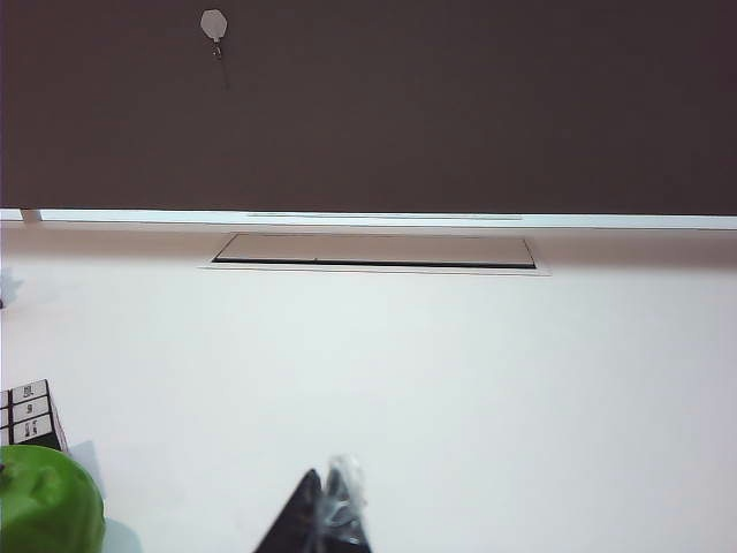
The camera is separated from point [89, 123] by 67.4 cm.
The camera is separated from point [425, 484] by 30.4 cm.
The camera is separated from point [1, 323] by 48.7 cm.
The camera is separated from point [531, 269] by 57.8 cm.
